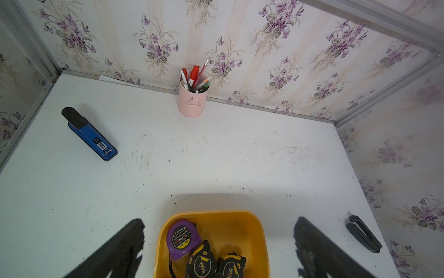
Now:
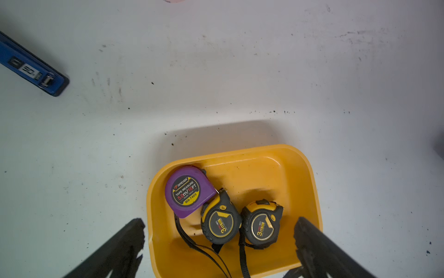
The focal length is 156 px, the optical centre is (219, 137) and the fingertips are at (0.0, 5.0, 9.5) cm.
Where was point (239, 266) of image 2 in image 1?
out of view
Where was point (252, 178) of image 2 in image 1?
[226, 235]
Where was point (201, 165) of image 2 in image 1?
[194, 220]
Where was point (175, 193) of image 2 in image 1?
[174, 238]
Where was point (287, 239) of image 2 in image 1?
out of view
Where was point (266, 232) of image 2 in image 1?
[233, 276]
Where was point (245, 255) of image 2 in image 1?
out of view
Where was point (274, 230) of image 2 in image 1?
[239, 276]
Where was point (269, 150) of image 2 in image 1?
[238, 214]
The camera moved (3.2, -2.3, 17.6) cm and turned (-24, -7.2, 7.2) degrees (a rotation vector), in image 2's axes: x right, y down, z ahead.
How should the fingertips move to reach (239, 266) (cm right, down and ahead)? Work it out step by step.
Same point in image 1: out of view, so can't triangulate
Depth ≈ 23.3 cm
Right of the camera ≈ 3.0 cm
Down from the camera ≈ 18.0 cm
From the fingertips = (right, down, depth) - fingertips = (3.0, 18.0, 23.3) - (0.0, 5.0, 9.5) = (3.0, 13.0, 13.8) cm
Would the fingertips close on that exact spot? no
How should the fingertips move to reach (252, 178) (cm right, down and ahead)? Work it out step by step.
Same point in image 1: (226, 235)
Lens distortion: small, but non-square pixels can throw off triangulation
Depth ≈ 28.8 cm
Right of the camera ≈ 6.1 cm
Down from the camera ≈ 7.1 cm
From the fingertips = (right, down, depth) - fingertips = (6.1, 7.1, 28.8) - (0.0, 5.0, 9.5) = (6.1, 2.1, 19.3) cm
Would the fingertips close on that exact spot? no
